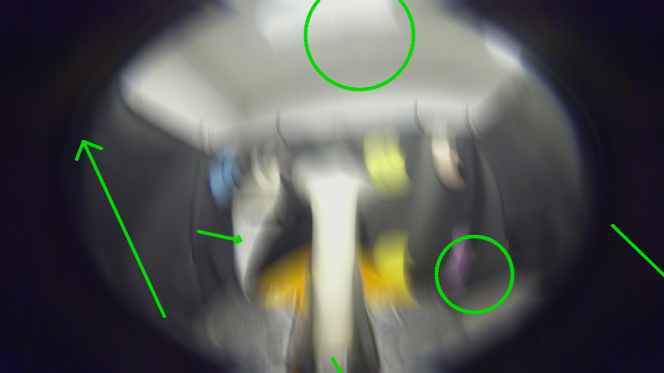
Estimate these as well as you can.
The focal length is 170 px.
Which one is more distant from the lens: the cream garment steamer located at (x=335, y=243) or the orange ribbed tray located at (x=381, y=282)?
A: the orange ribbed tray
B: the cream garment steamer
B: the cream garment steamer
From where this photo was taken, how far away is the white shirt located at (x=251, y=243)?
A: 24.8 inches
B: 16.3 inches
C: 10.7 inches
C: 10.7 inches
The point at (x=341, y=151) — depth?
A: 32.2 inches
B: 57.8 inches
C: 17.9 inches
A: 32.2 inches
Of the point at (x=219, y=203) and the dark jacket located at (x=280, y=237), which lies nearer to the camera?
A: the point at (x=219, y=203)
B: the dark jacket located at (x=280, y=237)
B: the dark jacket located at (x=280, y=237)
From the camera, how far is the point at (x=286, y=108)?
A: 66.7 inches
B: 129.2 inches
A: 66.7 inches
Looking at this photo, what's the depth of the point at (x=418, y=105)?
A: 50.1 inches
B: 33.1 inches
A: 50.1 inches
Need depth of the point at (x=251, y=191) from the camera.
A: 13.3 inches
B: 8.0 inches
A: 13.3 inches
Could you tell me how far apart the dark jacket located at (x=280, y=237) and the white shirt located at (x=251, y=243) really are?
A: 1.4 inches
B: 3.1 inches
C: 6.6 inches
B: 3.1 inches
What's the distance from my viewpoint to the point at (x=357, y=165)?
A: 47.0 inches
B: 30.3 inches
B: 30.3 inches
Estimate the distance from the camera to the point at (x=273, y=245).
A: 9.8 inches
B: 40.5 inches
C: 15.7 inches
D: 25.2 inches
A: 9.8 inches
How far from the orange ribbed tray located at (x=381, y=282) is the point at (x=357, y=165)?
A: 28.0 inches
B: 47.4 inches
A: 28.0 inches
